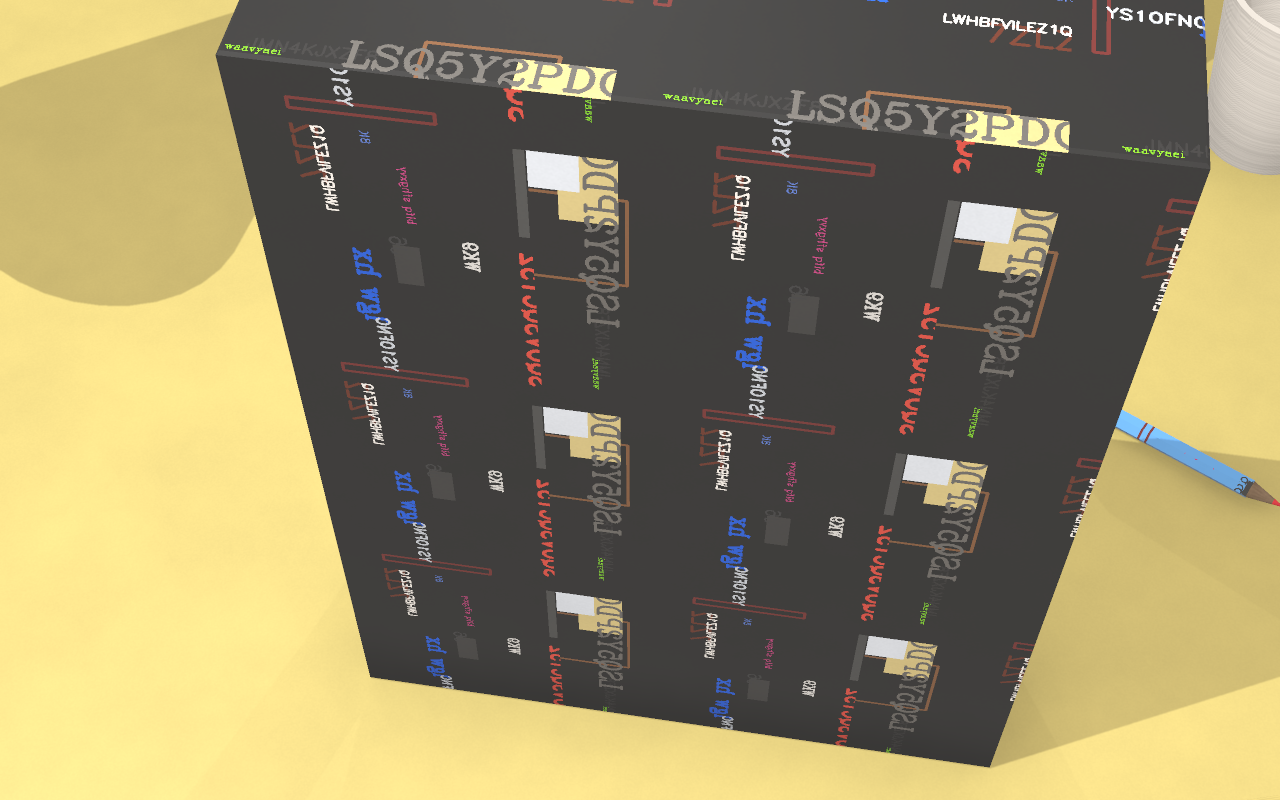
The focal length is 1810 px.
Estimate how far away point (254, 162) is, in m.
0.42
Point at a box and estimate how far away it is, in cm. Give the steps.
Location: (718, 333)
Edges: (297, 384), (1130, 384)
Size in the image = 1130 − 297 = 833 px
Actual size ≈ 21.8 cm
Distance from the camera = focal length × actual size ÷ size in the image = 1810 × 21.8 ÷ 833 = 47.4 cm
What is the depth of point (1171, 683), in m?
0.63
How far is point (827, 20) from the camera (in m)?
0.40
